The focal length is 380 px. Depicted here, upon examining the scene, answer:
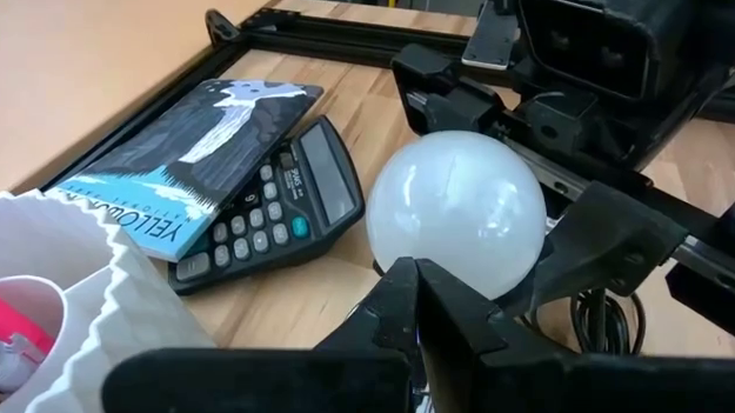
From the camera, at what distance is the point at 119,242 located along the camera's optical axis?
13.8 cm

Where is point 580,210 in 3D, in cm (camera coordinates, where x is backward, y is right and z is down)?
(-13.2, 7.4, 0.1)

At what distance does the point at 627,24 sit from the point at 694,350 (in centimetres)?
21.9

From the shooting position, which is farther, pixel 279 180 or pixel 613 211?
pixel 279 180

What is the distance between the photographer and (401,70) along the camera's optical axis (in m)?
0.186

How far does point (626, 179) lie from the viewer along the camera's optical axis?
0.144m

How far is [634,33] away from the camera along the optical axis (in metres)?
0.106

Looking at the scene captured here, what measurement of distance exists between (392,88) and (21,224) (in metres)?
0.348

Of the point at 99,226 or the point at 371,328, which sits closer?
the point at 371,328

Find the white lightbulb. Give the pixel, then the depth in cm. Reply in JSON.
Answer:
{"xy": [456, 212], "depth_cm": 11.6}

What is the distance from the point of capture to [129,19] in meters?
0.591

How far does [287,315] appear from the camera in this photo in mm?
246

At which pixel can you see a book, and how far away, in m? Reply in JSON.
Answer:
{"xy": [191, 134], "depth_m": 0.340}

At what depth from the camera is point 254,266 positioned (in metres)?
0.250

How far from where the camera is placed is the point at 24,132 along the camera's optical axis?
39.6 cm

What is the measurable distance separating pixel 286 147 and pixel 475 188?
9.01 inches

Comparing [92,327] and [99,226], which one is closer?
[92,327]

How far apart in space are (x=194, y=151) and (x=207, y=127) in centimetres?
3.7

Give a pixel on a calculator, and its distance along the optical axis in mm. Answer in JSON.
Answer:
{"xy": [272, 212], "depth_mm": 269}

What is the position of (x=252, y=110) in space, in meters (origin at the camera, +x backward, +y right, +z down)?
(-0.356, -0.108, -0.090)
